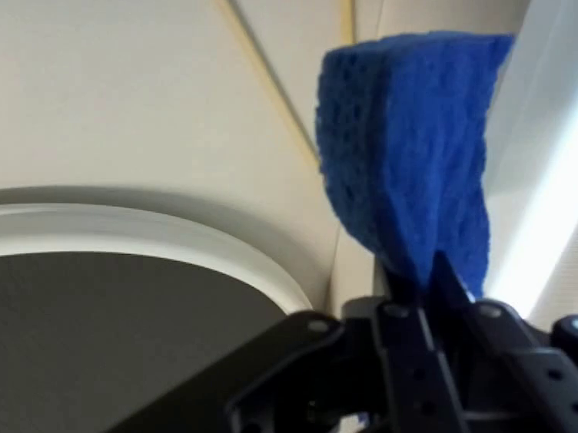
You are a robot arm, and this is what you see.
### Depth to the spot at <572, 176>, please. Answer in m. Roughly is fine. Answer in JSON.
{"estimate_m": 0.29}

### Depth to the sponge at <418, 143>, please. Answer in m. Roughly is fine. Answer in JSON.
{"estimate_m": 0.14}

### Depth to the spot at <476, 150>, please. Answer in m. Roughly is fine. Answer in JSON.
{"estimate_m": 0.15}

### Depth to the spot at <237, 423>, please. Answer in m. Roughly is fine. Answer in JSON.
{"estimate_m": 0.09}

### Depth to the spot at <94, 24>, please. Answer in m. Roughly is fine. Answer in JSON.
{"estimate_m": 0.26}

